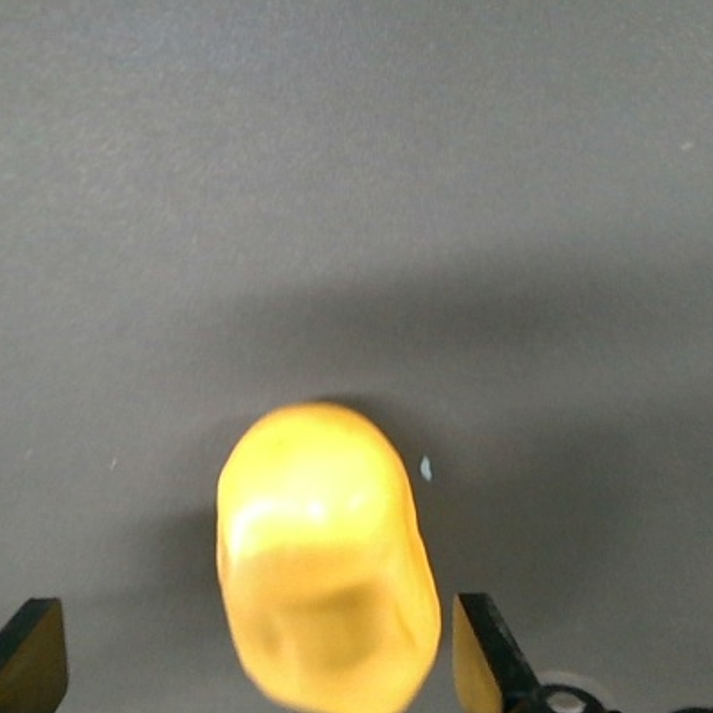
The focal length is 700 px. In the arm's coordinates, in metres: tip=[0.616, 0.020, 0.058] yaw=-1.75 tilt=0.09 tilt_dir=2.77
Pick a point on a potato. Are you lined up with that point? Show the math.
Potato: at (326, 562)
Going straight down, the gripper lands at: (265, 625)
Error right in the image ≈ 0.015 m
Error up in the image ≈ 0.017 m
Image right, in the arm's axes = (cos(yaw), sin(yaw)) = (cos(-1.75), sin(-1.75)) = (-0.178, -0.984)
Image up, in the arm's axes = (-sin(yaw), cos(yaw)) = (0.984, -0.178)
Move = error right × image right + error up × image up = 0.015 × (-0.178, -0.984) + 0.017 × (0.984, -0.178) = (0.014, -0.018) m
Target = tip + move = (0.616, 0.020) + (0.014, -0.018) = (0.630, 0.002) m
Distance to move = √(0.014² + (-0.018)²) = 0.023 m
Lined up (within 0.02 m)? 0.023 ≥ 0.02, so no
